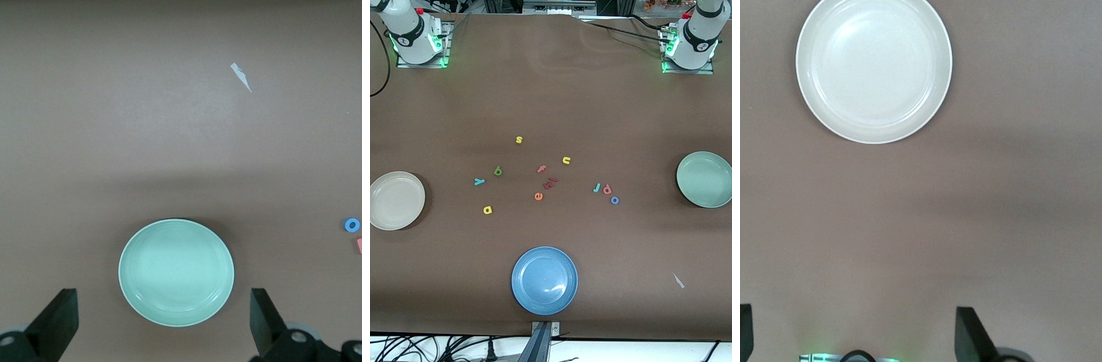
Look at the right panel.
Q1. Is the beige plate at pixel (874, 61) more than 11 centimetres wide, edge to edge? Write 1 for yes and 0 for no.
A1. 1

Q2. What depth does the camera see the beige plate at pixel (874, 61) at? Roughly is fine. Don't use digits.
A2. forty-five centimetres

